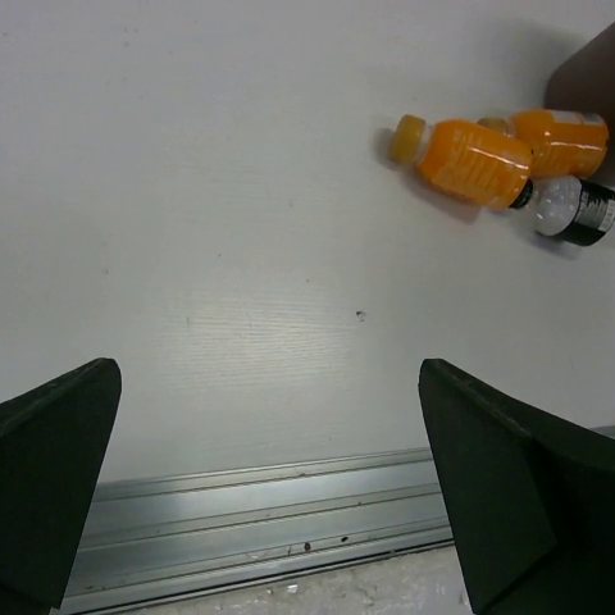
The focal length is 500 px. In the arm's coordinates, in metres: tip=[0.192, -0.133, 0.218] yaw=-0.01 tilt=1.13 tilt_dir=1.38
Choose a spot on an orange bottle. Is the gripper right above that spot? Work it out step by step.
Orange bottle: pixel (473, 163)
Where the gripper would land: (169, 400)
Gap right in the picture: about 0.235 m
Gap up in the picture: about 0.197 m
Picture right, in the arm's axes = (cos(yaw), sin(yaw)) = (cos(-0.01), sin(-0.01)) = (1.000, -0.010)
Picture up, in the arm's axes = (-sin(yaw), cos(yaw)) = (0.010, 1.000)
Move = gap right * picture right + gap up * picture up = 0.235 * (1.000, -0.010) + 0.197 * (0.010, 1.000) = (0.237, 0.195) m
New position = tip + move = (0.192, -0.133) + (0.237, 0.195) = (0.429, 0.062) m
Distance to move = sqrt(0.237^2 + 0.195^2) = 0.307 m
Lined up (within 0.02 m)? 0.307 >= 0.02, so no
